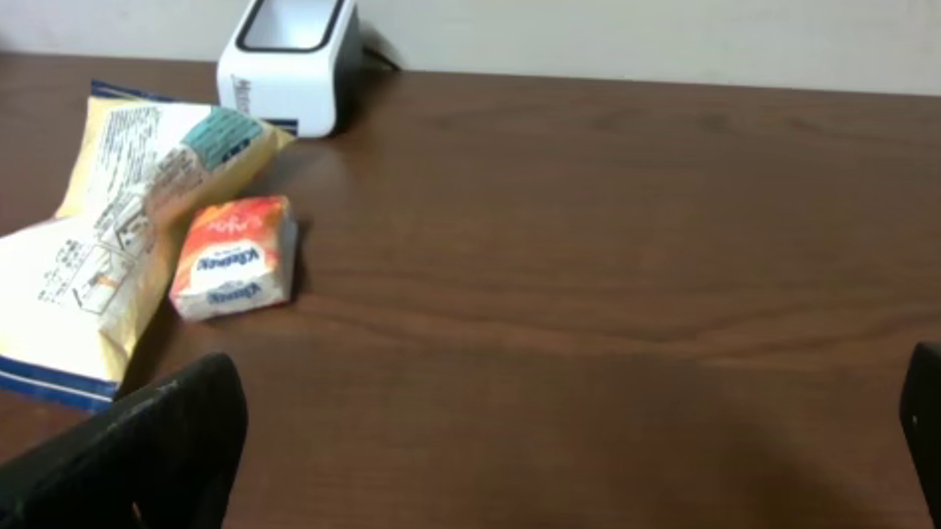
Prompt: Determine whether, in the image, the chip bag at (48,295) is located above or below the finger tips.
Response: Above.

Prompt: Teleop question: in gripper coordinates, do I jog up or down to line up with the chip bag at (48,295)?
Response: Down.

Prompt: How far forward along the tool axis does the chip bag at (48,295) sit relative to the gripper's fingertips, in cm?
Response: Around 16.0 cm.

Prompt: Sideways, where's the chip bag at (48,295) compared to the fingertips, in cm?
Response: Left 22.7 cm.

